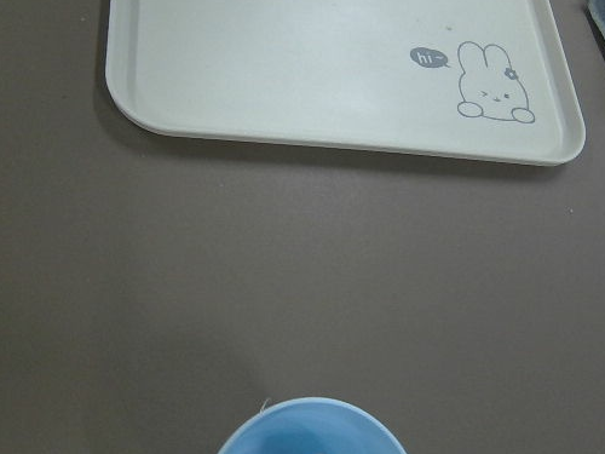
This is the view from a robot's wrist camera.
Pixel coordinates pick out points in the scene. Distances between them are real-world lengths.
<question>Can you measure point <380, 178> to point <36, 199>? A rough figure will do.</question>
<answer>Approximately 19 cm.</answer>
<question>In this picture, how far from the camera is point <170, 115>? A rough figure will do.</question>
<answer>Approximately 31 cm.</answer>
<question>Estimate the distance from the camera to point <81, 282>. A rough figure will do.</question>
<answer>Roughly 27 cm.</answer>
